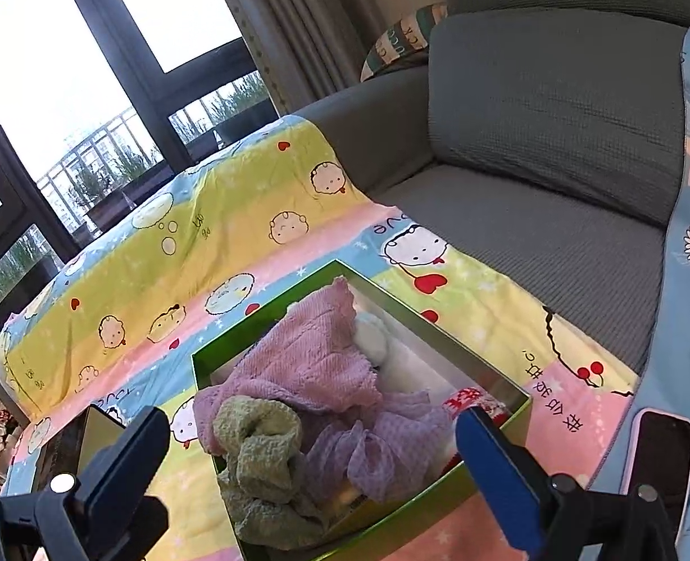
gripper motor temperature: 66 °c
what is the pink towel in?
an open green box
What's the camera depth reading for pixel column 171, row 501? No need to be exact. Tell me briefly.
About 11 inches from the camera.
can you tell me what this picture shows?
a robot gripper is over a grey sofa covered with a colorful cartoon-print sheet, with a box of crumpled cloths on it and windows behind.
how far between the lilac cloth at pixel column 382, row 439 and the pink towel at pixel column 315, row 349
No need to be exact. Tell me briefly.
Roughly 3 inches.
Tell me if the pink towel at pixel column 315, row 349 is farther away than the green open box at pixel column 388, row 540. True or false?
true
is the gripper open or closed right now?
it's open
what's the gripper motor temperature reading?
66 °c
